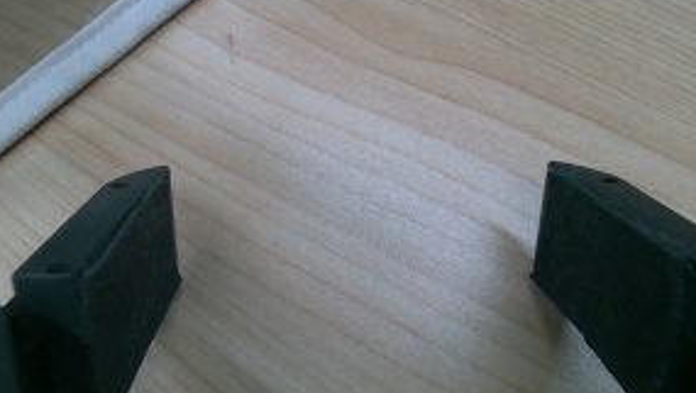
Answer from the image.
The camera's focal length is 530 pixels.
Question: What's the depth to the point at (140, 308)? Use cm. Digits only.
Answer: 7.6

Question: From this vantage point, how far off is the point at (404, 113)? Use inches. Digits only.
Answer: 5.2

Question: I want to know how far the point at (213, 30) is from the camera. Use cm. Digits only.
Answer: 13.9

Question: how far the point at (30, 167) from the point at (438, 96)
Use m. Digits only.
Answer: 0.100

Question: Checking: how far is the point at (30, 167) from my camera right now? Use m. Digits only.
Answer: 0.119

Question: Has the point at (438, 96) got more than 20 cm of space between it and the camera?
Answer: Nope

